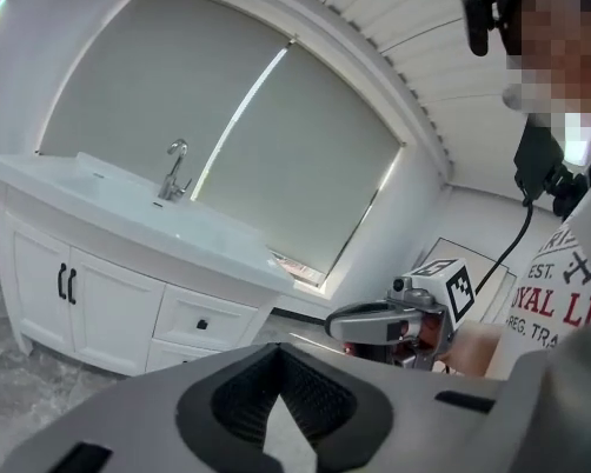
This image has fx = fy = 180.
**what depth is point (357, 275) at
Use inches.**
87 inches

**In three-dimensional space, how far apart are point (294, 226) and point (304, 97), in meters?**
1.34 meters

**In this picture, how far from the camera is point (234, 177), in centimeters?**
156 centimeters

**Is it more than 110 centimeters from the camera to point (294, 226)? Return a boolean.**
true

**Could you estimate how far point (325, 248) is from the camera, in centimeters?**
219 centimeters

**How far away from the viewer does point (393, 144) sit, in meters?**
2.14 meters

